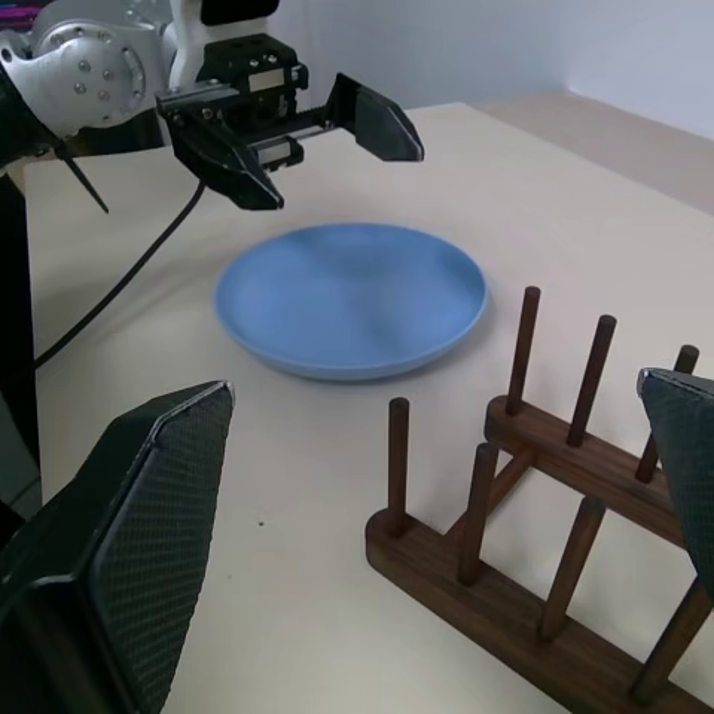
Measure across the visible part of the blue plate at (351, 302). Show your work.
Physical size ≈ 18.5 cm
Edge pixels: (214, 302), (488, 302)
Size in pixels = 488 - 214 = 274 px
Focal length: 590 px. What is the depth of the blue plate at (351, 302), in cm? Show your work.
Depth = focal length · physical size / size in pixels = 590 · 18.5 / 274 = 39.8 cm
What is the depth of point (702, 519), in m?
0.083
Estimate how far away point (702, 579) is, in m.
0.084
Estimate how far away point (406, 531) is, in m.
0.266
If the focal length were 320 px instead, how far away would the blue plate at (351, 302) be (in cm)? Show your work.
Depth = focal length · physical size / size in pixels = 320 · 18.5 / 274 = 21.6 cm
